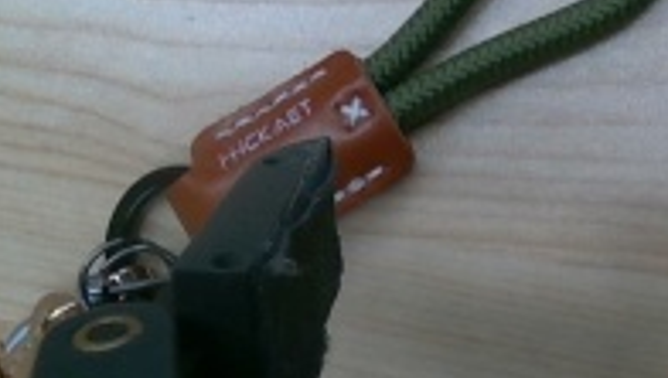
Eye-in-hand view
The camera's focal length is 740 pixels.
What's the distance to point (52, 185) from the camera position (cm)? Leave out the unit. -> 14.7
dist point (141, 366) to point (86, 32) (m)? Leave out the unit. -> 0.097
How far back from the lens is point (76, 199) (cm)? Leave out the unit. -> 14.6
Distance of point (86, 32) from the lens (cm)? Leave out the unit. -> 14.7
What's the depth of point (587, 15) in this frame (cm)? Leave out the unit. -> 11.7
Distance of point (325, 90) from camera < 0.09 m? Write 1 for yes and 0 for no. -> 0
